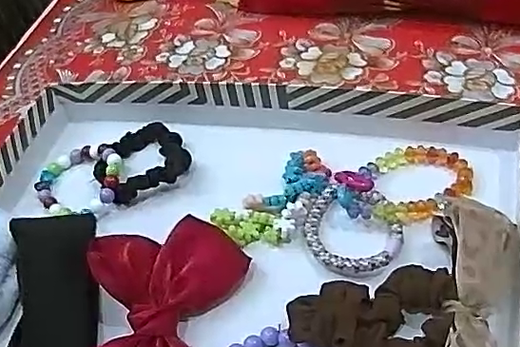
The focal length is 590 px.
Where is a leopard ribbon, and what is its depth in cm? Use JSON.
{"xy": [478, 305], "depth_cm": 24.8}
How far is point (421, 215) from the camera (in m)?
0.32
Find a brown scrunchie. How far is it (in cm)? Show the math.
Position in the image: (369, 319)
Edges: (288, 326), (449, 317)
Apparent span = √((449 − 288)² + (326 − 317)²) = 161 px
Actual span ≈ 7.5 cm
Depth = focal length × actual span / apparent span = 590 × 7.5 / 161 = 27.5 cm
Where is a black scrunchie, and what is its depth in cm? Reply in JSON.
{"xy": [145, 163], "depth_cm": 38.7}
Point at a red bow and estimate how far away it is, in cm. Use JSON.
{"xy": [174, 315], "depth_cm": 29.2}
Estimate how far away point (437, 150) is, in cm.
33.7
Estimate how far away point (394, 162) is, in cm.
34.3
